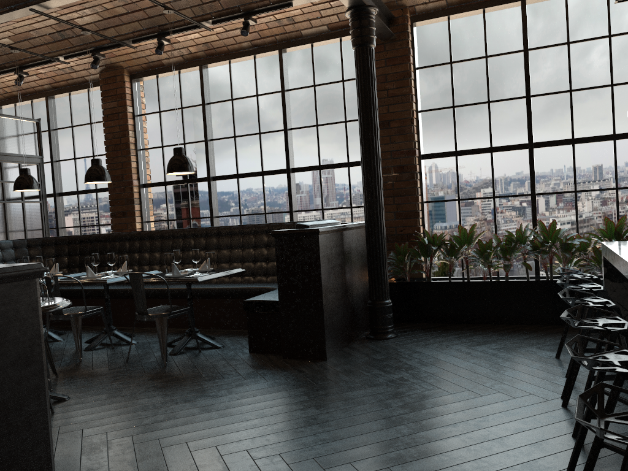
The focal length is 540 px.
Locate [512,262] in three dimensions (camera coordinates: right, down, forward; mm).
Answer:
(2240, 308, 6140)

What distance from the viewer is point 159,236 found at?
24.1ft

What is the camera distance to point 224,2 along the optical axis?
18.9 ft

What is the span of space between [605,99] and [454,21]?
1854mm

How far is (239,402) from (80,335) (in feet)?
7.75

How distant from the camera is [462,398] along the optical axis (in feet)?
11.7

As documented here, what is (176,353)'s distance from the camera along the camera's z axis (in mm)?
5293

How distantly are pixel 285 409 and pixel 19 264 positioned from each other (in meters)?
2.07

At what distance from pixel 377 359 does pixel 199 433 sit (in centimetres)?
186

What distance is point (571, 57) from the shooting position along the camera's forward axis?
5.79m

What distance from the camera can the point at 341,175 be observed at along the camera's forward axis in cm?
687

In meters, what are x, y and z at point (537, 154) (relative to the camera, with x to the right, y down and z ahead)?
(2.45, -0.89, 5.97)

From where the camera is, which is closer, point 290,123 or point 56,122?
point 290,123

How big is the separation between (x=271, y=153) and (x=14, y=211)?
4.13 metres

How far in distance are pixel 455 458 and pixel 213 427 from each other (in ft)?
4.82

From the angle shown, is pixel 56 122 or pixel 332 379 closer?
pixel 332 379

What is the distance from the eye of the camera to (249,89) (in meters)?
7.31

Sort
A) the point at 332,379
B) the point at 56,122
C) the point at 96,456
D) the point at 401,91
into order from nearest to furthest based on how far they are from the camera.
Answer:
the point at 96,456, the point at 332,379, the point at 401,91, the point at 56,122

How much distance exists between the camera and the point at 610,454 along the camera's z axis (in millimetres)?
2670

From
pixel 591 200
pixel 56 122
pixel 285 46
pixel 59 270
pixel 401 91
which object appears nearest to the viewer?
pixel 591 200

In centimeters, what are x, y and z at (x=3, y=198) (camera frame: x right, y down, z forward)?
(-458, -55, 803)

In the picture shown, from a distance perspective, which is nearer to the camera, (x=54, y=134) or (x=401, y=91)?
(x=401, y=91)

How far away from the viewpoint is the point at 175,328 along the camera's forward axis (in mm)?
6644
